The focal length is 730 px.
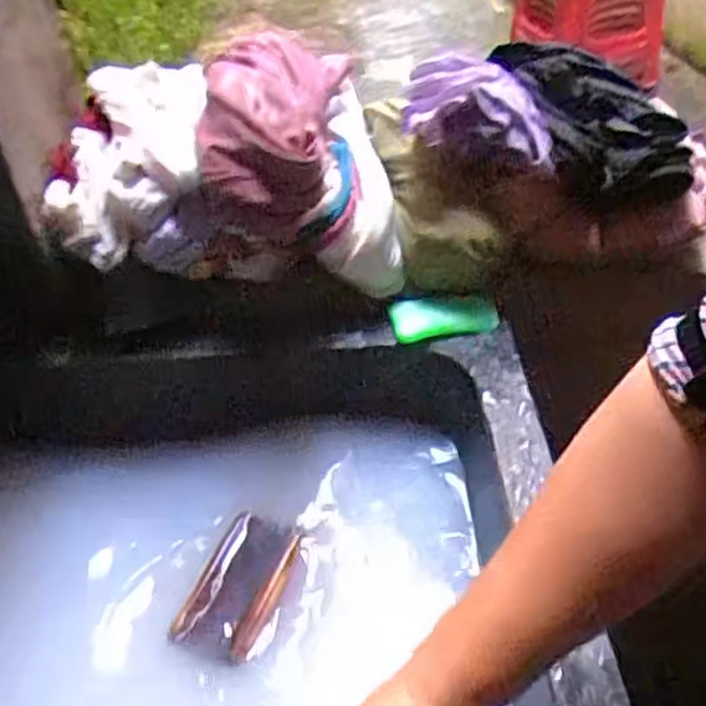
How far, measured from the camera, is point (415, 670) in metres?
0.32

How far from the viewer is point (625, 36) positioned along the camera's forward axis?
224.3cm

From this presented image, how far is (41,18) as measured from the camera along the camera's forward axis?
0.62 m

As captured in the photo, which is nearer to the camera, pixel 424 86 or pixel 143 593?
pixel 143 593

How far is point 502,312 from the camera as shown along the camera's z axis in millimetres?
620

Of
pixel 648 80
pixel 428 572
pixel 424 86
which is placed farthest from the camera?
pixel 648 80

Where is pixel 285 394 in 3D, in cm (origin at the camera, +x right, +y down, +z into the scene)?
(-5.7, 3.5, 61.7)

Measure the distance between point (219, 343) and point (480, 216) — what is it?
0.24 meters

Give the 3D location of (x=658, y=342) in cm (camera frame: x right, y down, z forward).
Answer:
(13.2, -0.5, 31.7)

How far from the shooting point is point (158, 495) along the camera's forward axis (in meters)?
0.60

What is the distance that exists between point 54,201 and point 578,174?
0.41 metres

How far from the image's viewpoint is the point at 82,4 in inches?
80.28

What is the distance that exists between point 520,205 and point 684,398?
0.32 m

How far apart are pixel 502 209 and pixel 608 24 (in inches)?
75.09

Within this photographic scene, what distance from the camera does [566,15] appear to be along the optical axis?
2022 millimetres

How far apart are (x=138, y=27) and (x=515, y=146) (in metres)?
2.23

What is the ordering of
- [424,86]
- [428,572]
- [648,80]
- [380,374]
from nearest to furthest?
[428,572], [380,374], [424,86], [648,80]

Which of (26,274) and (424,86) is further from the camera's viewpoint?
(424,86)

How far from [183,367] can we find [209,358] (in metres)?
0.02

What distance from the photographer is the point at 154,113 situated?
1.924 feet

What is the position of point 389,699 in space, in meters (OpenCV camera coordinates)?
(0.016, 0.147, 0.311)

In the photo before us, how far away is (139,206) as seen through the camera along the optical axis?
0.56 meters
